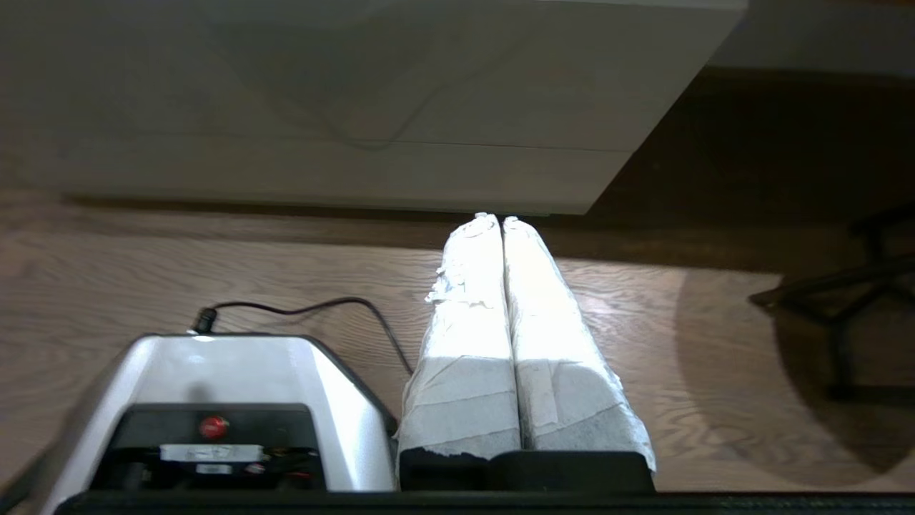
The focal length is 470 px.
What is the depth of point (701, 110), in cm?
101.2
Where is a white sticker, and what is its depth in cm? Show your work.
Location: (191, 453)
Edges: (160, 452), (261, 454)
Span in the image = √((261 - 160)² + (454 - 452)²) = 101 px
Physical span ≈ 13.5 cm
Depth = focal length × physical span / span in the image = 470 × 13.5 / 101 = 62.8 cm
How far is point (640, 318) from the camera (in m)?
0.890
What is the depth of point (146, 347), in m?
0.639
